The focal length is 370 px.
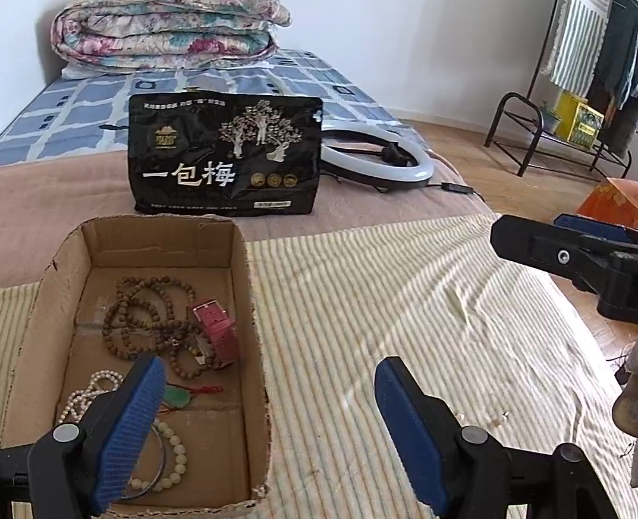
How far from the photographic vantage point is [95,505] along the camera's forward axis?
5.2 centimetres

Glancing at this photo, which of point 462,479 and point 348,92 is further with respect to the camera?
point 348,92

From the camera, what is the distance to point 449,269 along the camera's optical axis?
1.497 ft

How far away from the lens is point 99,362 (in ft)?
0.868

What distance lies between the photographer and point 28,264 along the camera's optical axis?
0.320 metres

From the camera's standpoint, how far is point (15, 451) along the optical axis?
0.179 feet

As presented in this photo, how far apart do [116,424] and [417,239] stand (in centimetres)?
46.3

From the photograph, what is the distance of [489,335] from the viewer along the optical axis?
0.388m

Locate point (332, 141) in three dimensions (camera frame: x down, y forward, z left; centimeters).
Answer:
(-22.8, 68.6, -2.9)

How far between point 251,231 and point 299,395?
22.1 cm

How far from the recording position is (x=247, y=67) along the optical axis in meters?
1.074

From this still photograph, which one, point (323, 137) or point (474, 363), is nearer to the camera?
point (474, 363)

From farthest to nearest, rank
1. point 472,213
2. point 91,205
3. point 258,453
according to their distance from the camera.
point 472,213
point 91,205
point 258,453

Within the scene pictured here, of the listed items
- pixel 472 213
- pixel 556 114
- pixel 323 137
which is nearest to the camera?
pixel 472 213

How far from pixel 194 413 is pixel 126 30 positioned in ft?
3.588

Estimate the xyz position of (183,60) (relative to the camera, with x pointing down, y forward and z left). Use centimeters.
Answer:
(-63.0, 97.1, 40.3)

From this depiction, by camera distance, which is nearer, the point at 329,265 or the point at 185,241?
the point at 185,241

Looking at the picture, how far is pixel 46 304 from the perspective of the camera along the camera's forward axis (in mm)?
240

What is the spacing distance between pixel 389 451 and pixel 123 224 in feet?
1.052

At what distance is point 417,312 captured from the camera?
1.291 feet

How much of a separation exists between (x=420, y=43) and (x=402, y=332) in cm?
182.8

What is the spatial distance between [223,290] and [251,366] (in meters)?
0.116

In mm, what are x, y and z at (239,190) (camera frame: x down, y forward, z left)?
(-85, 439, 97)
